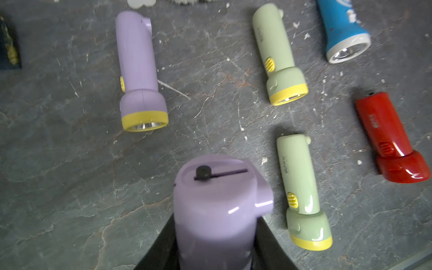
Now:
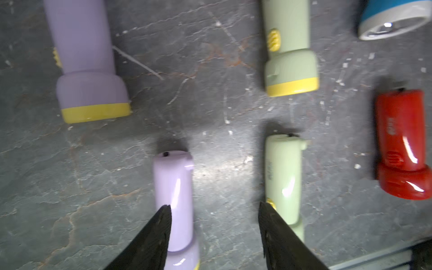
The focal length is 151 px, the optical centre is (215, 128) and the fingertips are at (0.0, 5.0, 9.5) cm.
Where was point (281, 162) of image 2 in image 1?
[293, 154]
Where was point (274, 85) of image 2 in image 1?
[275, 93]
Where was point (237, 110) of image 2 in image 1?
[249, 119]
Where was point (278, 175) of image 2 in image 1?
[294, 166]
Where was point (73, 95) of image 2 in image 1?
[133, 105]
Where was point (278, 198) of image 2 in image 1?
[298, 189]
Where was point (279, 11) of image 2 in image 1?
[270, 46]
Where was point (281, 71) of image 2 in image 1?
[279, 82]
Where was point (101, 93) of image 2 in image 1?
[152, 104]
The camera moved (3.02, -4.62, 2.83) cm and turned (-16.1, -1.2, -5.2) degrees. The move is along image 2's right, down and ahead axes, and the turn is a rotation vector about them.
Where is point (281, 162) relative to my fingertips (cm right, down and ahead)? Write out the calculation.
Match in image 1: (293, 154)
Lens distortion: small
Corrected for the turn = (293, 154) rotated by (16.1, 1.2, 5.2) degrees = (295, 118)
Disparity in y = 118 − 162 = -44 px
Pixels from centre = 118 − 128 = -10 px
Depth = (focal length × move down − pixels from centre × move ahead) ÷ disparity = (151 × (-4.62) − (-10) × 2.83) ÷ (-44) = (-697.62 − (-28.3)) ÷ (-44) = -669.32 ÷ (-44) = 15.2 cm
Right of the camera ≈ 6.6 cm
Down from the camera ≈ 3.2 cm
Offset = (right, down, depth) − fingertips = (6.6, 3.2, 15.2) − (0.0, 5.0, 9.5) = (6.6, -1.8, 5.7) cm
Is that point where the fingertips would close? no
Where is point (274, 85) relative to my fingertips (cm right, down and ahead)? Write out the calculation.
Match in image 1: (275, 93)
Lens distortion: small
Corrected for the turn = (275, 93) rotated by (16.1, 1.2, 5.2) degrees = (291, 50)
Disparity in y = 50 − 85 = -35 px
Pixels from centre = 50 − 128 = -78 px
Depth = (focal length × move down − pixels from centre × move ahead) ÷ disparity = (151 × (-4.62) − (-78) × 2.83) ÷ (-35) = (-697.62 − (-220.74)) ÷ (-35) = -476.88 ÷ (-35) = 13.6 cm
Right of the camera ≈ 5.3 cm
Down from the camera ≈ -3.7 cm
Offset = (right, down, depth) − fingertips = (5.3, -3.7, 13.6) − (0.0, 5.0, 9.5) = (5.3, -8.7, 4.1) cm
Is that point where the fingertips would close? no
